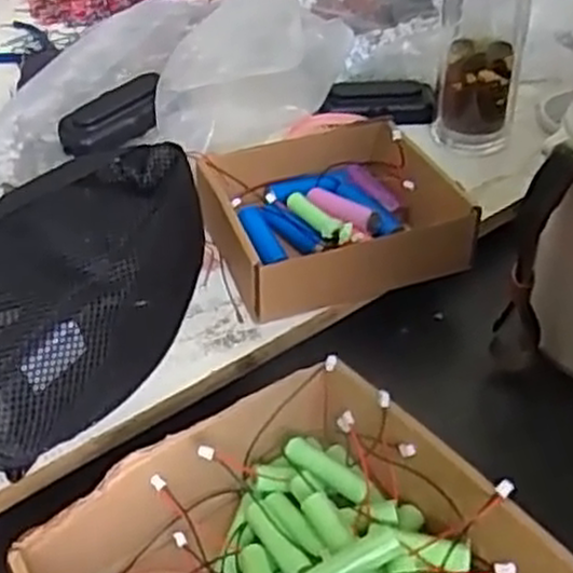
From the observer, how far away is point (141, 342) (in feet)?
1.605

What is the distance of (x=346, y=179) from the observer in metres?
0.637

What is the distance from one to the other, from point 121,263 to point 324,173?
0.720 ft

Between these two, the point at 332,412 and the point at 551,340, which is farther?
the point at 551,340

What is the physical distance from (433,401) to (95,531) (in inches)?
9.91

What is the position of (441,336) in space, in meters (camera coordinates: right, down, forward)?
(0.106, 0.032, 0.596)

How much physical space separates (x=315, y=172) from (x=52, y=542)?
1.132ft

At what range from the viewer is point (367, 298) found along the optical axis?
57.8 cm

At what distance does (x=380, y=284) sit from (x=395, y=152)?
11.6 cm

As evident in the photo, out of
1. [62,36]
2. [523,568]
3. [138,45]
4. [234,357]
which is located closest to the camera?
[523,568]

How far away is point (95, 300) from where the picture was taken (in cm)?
45.2

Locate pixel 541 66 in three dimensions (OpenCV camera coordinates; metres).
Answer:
(0.247, -0.218, 0.811)

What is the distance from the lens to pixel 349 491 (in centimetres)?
46.4

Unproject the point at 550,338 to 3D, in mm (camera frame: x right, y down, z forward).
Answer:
(162, 29, 543)

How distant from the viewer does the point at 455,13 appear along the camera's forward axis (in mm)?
674

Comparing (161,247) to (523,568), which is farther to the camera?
(161,247)

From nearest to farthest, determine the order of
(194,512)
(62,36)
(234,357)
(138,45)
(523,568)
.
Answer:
(523,568) → (194,512) → (234,357) → (138,45) → (62,36)

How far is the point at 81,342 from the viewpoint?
443 millimetres

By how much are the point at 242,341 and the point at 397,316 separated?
0.122 meters

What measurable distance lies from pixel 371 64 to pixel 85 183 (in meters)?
0.345

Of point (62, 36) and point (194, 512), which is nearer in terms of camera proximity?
point (194, 512)

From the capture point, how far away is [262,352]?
21.17 inches

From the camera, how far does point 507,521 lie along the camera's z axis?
40.2 centimetres
